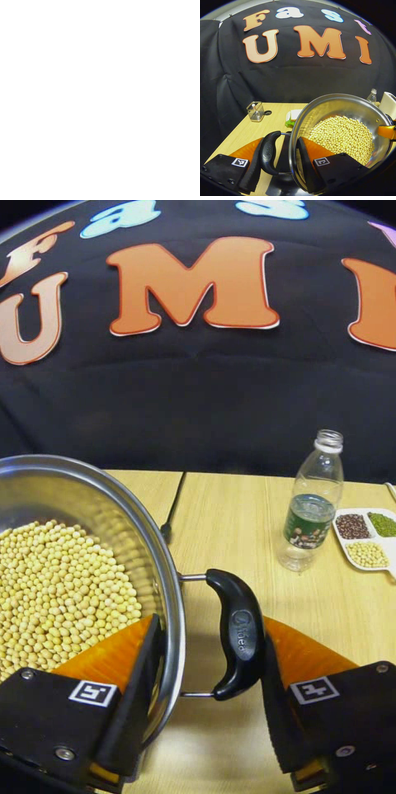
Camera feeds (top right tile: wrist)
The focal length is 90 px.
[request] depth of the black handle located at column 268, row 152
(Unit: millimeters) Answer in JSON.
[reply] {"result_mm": 81}
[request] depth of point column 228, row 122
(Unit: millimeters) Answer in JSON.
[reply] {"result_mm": 559}
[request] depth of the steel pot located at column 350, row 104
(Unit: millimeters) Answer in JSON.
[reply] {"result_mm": 211}
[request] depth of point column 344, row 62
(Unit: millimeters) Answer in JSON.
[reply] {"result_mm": 531}
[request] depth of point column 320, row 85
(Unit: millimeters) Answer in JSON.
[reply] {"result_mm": 640}
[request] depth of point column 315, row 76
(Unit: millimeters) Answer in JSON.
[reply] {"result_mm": 615}
